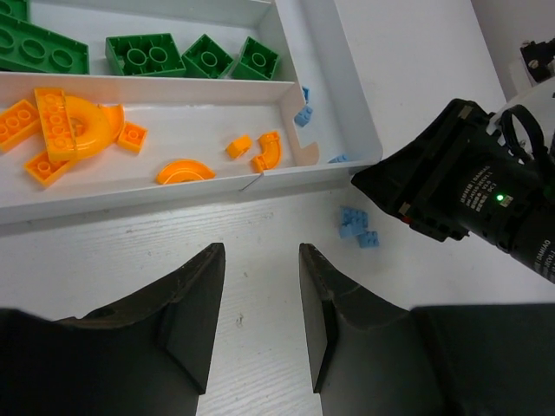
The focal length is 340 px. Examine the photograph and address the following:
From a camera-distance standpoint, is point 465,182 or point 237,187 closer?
point 465,182

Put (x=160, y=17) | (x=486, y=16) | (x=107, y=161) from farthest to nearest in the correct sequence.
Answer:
(x=486, y=16), (x=160, y=17), (x=107, y=161)

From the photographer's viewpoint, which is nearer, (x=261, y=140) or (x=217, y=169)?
(x=217, y=169)

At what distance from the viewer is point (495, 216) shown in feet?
0.706

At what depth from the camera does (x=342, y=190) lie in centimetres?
34.0

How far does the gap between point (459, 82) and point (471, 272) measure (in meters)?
0.290

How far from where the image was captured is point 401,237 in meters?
0.366

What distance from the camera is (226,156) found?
0.280 m

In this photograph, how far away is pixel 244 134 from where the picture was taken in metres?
0.293

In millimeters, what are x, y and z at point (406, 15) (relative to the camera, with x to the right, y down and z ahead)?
(182, -284, 482)

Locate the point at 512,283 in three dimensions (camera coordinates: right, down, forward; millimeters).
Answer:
(315, 96, 453)

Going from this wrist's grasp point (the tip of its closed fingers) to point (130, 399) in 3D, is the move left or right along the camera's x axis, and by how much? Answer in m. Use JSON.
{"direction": "left", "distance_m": 0.021}

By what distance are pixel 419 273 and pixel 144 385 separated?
13.96 inches

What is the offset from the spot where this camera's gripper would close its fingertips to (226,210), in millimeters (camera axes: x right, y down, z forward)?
(-36, -18, 124)

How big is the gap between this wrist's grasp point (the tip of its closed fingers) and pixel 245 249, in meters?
0.127

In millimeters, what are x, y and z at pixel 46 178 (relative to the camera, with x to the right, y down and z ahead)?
(-143, -21, 206)

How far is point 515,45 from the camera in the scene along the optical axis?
0.587 metres

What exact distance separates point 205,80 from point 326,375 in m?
0.230

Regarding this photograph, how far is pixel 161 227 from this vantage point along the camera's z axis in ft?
0.806

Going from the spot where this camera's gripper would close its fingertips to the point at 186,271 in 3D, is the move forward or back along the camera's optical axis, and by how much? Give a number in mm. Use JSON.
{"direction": "back", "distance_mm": 43}

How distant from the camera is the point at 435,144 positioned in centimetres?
25.0

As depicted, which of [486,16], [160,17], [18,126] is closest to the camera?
[18,126]

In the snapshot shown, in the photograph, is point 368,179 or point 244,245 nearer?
point 244,245

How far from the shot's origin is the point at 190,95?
0.264m

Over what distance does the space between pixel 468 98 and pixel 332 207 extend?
0.346 metres

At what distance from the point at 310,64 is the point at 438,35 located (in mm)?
286

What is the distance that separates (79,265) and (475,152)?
0.913ft
